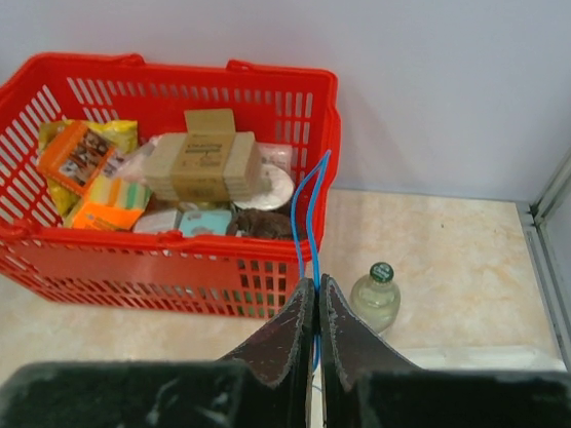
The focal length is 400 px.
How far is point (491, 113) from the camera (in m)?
0.634
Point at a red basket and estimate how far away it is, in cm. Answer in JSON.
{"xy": [167, 271], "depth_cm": 47.1}
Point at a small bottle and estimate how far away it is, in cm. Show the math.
Pixel: (375, 299)
Edges: (361, 278), (397, 314)
Span in pixels = sqrt((397 - 361)^2 + (314 - 278)^2) = 51 px
Real span: about 6.2 cm
Depth = focal length * real span / span in pixels = 400 * 6.2 / 51 = 48.6 cm
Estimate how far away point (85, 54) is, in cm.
58.0
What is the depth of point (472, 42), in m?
0.548
